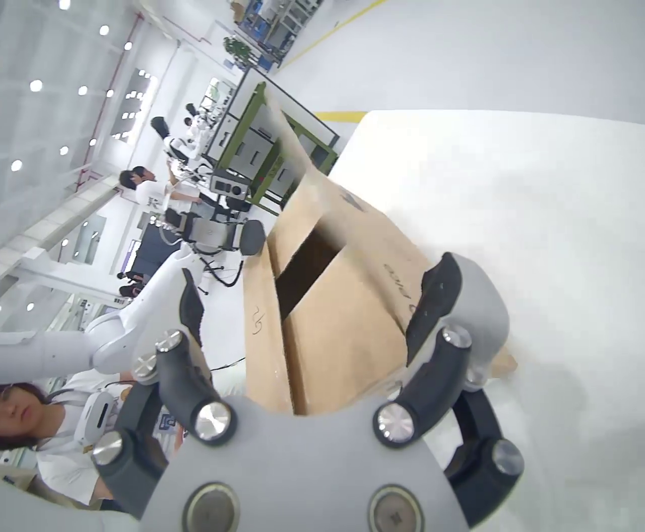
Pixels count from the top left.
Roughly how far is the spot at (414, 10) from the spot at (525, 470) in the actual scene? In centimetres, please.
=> 298.0 cm
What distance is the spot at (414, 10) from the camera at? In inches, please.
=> 74.5 in
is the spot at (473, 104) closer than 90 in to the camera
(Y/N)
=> Y
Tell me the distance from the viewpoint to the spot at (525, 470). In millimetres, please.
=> 181 mm
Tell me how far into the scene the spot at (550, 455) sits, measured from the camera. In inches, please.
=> 6.8 in
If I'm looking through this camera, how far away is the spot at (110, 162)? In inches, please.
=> 226.8 in
